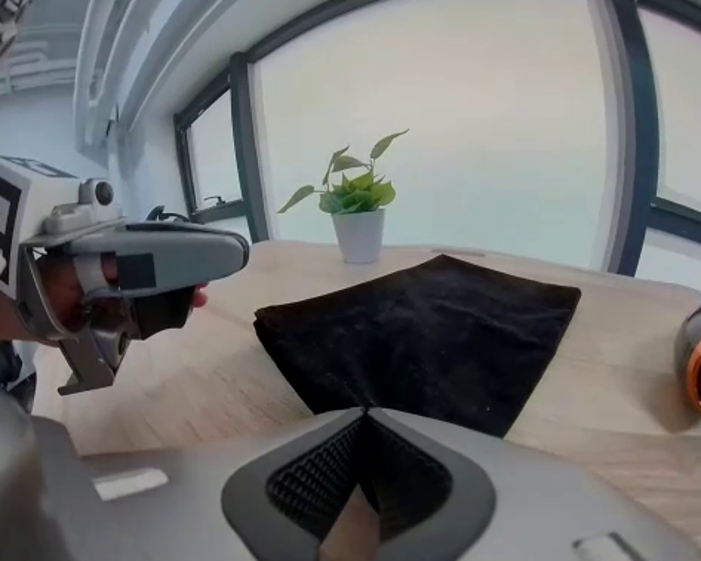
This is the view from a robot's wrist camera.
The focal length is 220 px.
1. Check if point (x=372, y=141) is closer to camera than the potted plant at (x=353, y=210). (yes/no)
No
